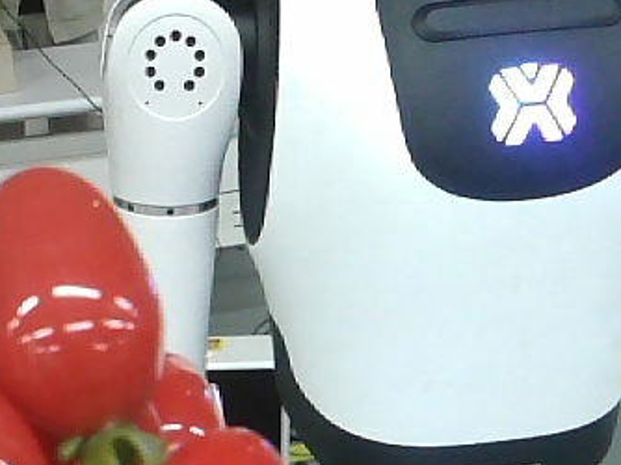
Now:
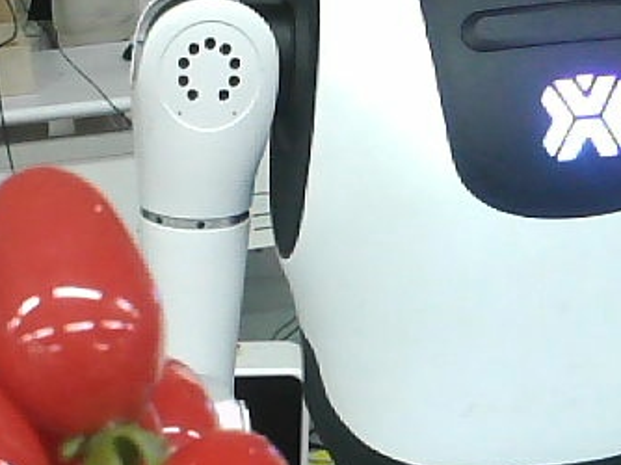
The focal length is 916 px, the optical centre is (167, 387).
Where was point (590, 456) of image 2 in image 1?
[545, 430]
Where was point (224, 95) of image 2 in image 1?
[189, 86]
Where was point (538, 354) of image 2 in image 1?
[492, 332]
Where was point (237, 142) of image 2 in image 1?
[203, 130]
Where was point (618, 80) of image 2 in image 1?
[561, 69]
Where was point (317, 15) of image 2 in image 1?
[277, 9]
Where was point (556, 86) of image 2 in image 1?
[503, 74]
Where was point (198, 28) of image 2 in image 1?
[164, 21]
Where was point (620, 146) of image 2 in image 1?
[564, 131]
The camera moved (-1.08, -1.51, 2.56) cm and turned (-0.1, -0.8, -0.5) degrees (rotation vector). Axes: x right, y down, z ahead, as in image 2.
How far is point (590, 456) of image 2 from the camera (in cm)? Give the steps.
In image 1: (545, 430)
Lens distortion: small
Without the rotation = (545, 430) rotated by (0.1, 0.8, 0.5) degrees = (560, 432)
Parallax in x = 560 - 590 = -30 px
Pixels from centre = 560 - 167 = 393 px
Depth = (focal length * move right - pixels from centre * move ahead) / parallax = (916 * (-1.08) - 393 * 2.56) / (-30) = (-989.28 - 1006.08) / (-30) = -1995.36 / (-30) = 66.5 cm
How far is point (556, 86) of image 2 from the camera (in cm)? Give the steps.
In image 1: (503, 74)
Lens distortion: small
Without the rotation = (503, 74) rotated by (0.1, 0.8, 0.5) degrees = (521, 74)
Parallax in x = 521 - 556 = -35 px
Pixels from centre = 521 - 167 = 354 px
Depth = (focal length * move right - pixels from centre * move ahead) / parallax = (916 * (-1.08) - 354 * 2.56) / (-35) = (-989.28 - 906.24) / (-35) = -1895.52 / (-35) = 54.2 cm
